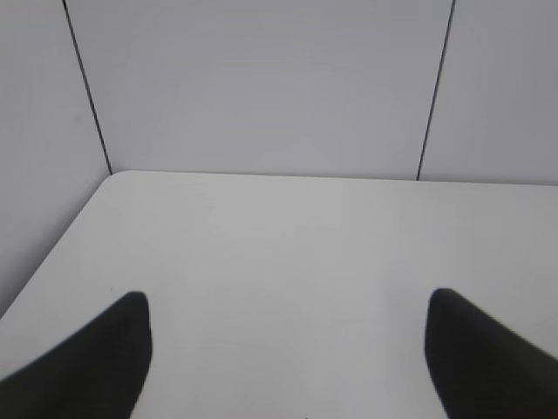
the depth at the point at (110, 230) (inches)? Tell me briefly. The camera sees the point at (110, 230) at a depth of 18.5 in.
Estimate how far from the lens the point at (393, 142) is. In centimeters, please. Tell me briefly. The point at (393, 142) is at a depth of 53.1 cm.
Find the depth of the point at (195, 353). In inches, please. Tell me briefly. Looking through the camera, the point at (195, 353) is about 13.5 in away.
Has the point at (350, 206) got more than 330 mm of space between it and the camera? yes
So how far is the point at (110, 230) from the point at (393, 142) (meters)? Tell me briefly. Taking depth into account, the point at (110, 230) and the point at (393, 142) are 0.347 m apart.
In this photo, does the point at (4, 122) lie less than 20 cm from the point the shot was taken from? no
